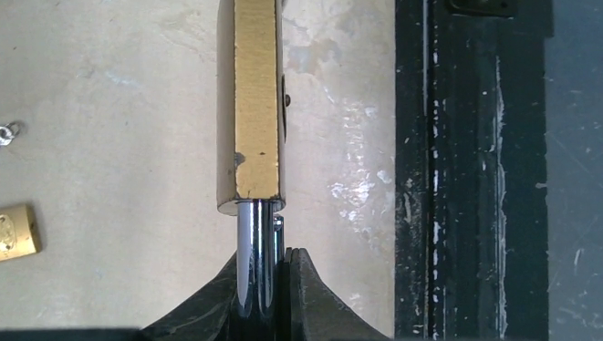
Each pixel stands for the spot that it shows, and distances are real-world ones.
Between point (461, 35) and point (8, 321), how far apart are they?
0.444 metres

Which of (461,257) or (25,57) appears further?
(461,257)

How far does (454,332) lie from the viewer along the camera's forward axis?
33.6cm

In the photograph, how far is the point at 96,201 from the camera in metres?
0.298

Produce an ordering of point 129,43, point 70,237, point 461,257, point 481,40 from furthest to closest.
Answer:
point 481,40, point 461,257, point 129,43, point 70,237

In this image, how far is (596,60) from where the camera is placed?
0.397 metres

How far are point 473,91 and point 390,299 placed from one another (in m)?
0.204

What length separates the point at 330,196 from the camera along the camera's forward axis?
335 millimetres

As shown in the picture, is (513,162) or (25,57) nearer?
(25,57)

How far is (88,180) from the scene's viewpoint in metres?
0.299

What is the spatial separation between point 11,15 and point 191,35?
13.6cm

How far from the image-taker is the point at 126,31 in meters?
0.320

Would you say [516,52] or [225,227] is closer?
[225,227]

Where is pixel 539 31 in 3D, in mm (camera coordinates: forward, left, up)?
(388, -231, 134)

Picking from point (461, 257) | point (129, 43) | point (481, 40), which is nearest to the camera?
point (129, 43)

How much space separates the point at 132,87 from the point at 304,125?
14.2cm

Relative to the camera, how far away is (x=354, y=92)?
0.351 m

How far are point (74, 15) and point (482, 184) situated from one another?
0.373 metres

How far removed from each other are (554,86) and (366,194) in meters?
0.218

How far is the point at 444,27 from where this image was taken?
0.374 meters

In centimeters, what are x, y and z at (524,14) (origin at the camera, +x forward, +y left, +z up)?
(38.7, -21.5, 15.1)

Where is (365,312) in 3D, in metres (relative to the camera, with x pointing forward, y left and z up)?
(0.327, -0.054, -0.120)

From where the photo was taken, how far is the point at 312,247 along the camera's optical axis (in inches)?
12.82
